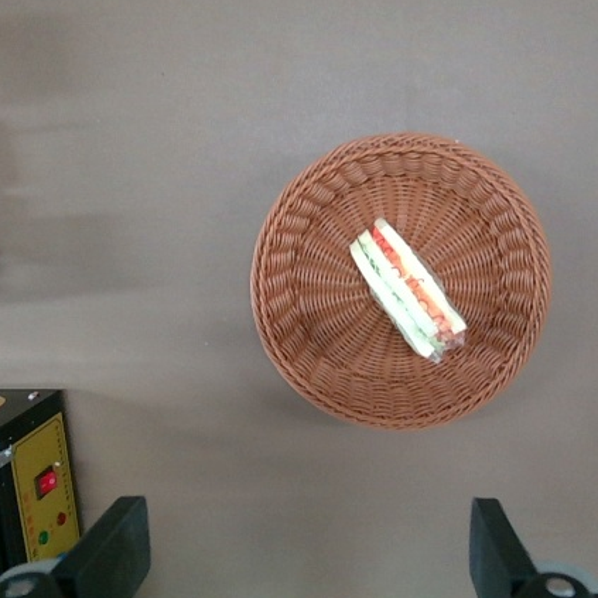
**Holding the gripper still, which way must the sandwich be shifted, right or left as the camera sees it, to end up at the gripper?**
left

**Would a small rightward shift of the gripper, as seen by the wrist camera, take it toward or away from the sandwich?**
toward

